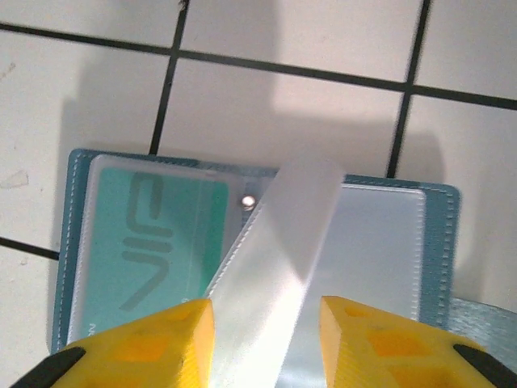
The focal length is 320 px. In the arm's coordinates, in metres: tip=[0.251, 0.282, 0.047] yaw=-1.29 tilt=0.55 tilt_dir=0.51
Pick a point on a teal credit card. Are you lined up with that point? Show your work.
Teal credit card: at (153, 232)
Going straight down, the gripper lands at: (273, 297)
Offset right in the image ~ -0.047 m
Offset up in the image ~ 0.023 m
Image right, in the arm's axes = (cos(yaw), sin(yaw)) = (cos(-1.29), sin(-1.29)) = (0.277, -0.961)
Image up, in the arm's axes = (-sin(yaw), cos(yaw)) = (0.961, 0.277)
Move = offset right * image right + offset up * image up = -0.047 * (0.277, -0.961) + 0.023 * (0.961, 0.277) = (0.009, 0.052) m
Target = tip + move = (0.251, 0.282) + (0.009, 0.052) = (0.260, 0.334) m
Length of the move = sqrt(0.009**2 + 0.052**2) = 0.053 m
Lined up (within 0.02 m)? 0.053 >= 0.02, so no
